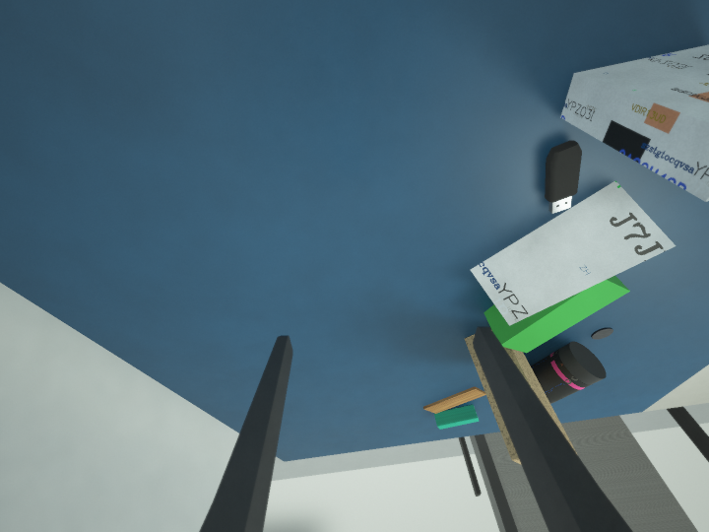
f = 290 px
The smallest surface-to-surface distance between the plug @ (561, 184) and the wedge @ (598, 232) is 0.4 inches.
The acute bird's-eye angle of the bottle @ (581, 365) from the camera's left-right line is 67°.
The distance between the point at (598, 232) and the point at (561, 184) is 2.0 inches.
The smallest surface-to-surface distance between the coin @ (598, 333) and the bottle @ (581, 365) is 0.5 inches.
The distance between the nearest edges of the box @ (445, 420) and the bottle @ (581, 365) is 3.1 inches.
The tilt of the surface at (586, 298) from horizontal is 0°.
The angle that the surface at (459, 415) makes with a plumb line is 1°.
